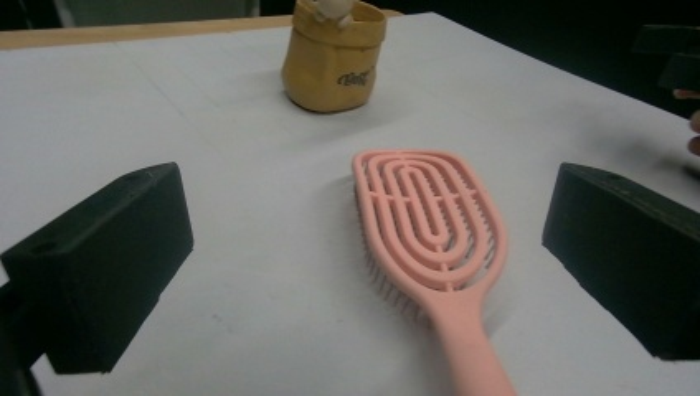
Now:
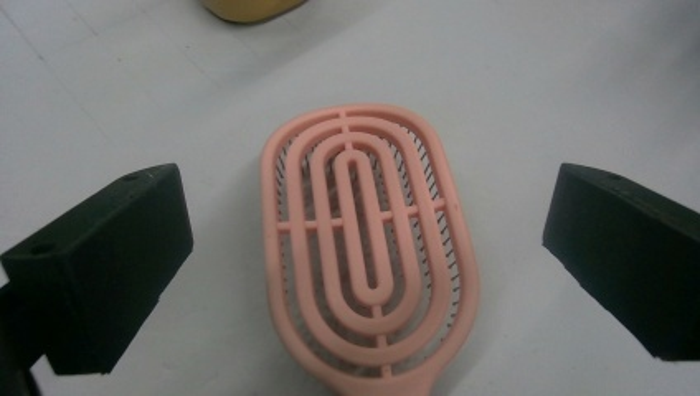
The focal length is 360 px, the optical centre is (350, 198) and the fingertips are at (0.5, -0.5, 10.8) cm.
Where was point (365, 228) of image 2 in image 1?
[425, 204]
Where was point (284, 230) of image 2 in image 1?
[375, 196]
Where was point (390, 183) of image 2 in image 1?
[438, 183]
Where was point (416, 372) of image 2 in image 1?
[469, 289]
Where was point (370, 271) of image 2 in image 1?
[431, 229]
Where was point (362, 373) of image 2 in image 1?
[433, 287]
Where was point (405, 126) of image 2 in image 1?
[443, 159]
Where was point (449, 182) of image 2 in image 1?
[478, 184]
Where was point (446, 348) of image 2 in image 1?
[487, 280]
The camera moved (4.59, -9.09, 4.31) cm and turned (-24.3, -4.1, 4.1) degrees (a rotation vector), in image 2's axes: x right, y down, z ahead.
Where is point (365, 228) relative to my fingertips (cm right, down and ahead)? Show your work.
In image 1: (425, 204)
Lens distortion: small
Corrected for the turn = (425, 204) rotated by (24.3, 4.1, -4.1) degrees = (455, 34)
Disparity in y = 34 - 228 = -194 px
Pixels from centre = 34 - 198 = -164 px
Depth = (focal length * move down - pixels from centre * move ahead) / disparity = (360 * (-9.09) - (-164) * 4.31) / (-194) = (-3272.4 - (-706.84)) / (-194) = -2565.56 / (-194) = 13.2 cm
Right of the camera = (x - centre x) * depth / focal length = (365 - 350) * 13.2 / 360 = 0.6 cm
Down from the camera = (y - centre y) * depth / focal length = (228 - 198) * 13.2 / 360 = 1.1 cm
Offset = (right, down, depth) - fingertips = (0.6, 1.1, 13.2) - (0.5, -0.5, 10.8) = (0.1, 1.6, 2.4) cm
Would closing now pinch that exact spot? no
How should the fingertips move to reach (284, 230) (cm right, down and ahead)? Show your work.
In image 1: (375, 196)
Lens distortion: small
Corrected for the turn = (375, 196) rotated by (24.3, 4.1, -4.1) degrees = (399, 29)
Disparity in y = 29 - 230 = -201 px
Pixels from centre = 29 - 198 = -169 px
Depth = (focal length * move down - pixels from centre * move ahead) / disparity = (360 * (-9.09) - (-169) * 4.31) / (-201) = (-3272.4 - (-728.39)) / (-201) = -2544.01 / (-201) = 12.7 cm
Right of the camera = (x - centre x) * depth / focal length = (284 - 350) * 12.7 / 360 = -2.3 cm
Down from the camera = (y - centre y) * depth / focal length = (230 - 198) * 12.7 / 360 = 1.1 cm
Offset = (right, down, depth) - fingertips = (-2.3, 1.1, 12.7) - (0.5, -0.5, 10.8) = (-2.8, 1.6, 1.9) cm
Would closing now pinch that exact spot? no
